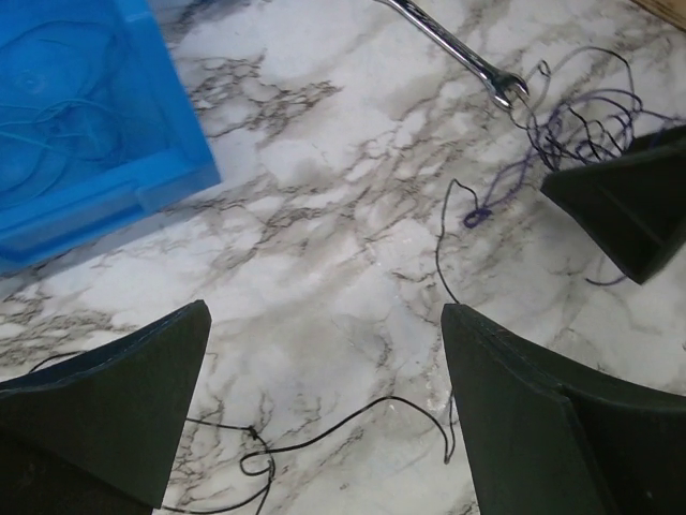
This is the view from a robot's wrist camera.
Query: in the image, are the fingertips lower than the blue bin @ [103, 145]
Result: yes
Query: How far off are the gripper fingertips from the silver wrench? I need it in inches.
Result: 9.7 inches
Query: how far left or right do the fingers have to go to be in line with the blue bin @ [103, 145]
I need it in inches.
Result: left 5.4 inches
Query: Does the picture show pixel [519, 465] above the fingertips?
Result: no
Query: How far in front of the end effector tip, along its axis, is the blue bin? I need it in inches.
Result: 5.2 inches
